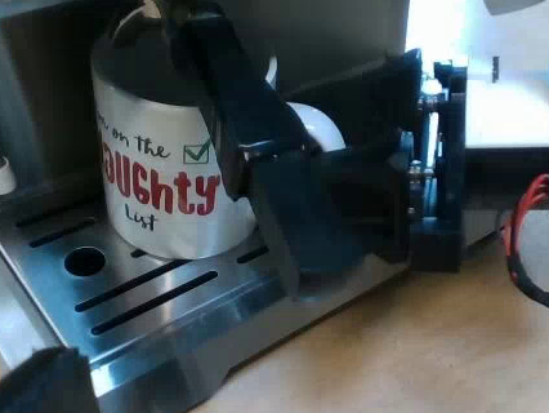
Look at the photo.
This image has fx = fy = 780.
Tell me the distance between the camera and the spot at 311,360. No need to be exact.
It's about 0.42 meters away.

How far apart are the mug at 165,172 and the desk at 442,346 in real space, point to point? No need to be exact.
0.19 meters or so.

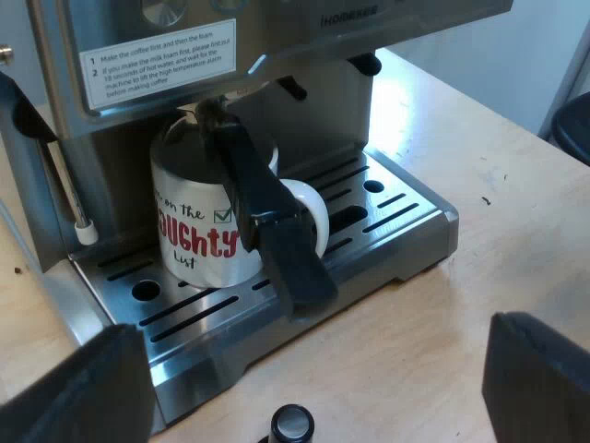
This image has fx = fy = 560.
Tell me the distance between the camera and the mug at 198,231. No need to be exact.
It's about 0.35 meters away.

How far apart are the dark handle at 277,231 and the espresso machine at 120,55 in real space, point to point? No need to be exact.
0.09 meters or so.

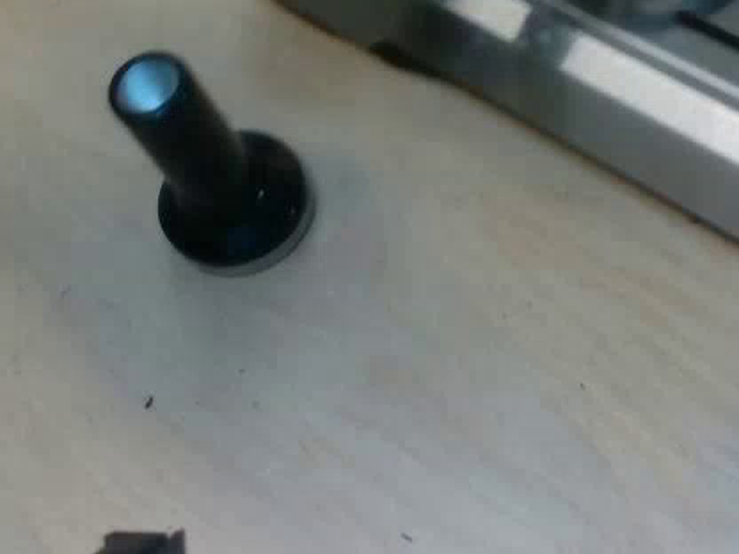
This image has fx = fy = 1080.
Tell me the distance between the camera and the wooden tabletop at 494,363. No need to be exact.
It's about 0.32 meters away.

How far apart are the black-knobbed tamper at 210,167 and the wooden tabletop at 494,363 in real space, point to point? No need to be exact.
0.10 meters or so.

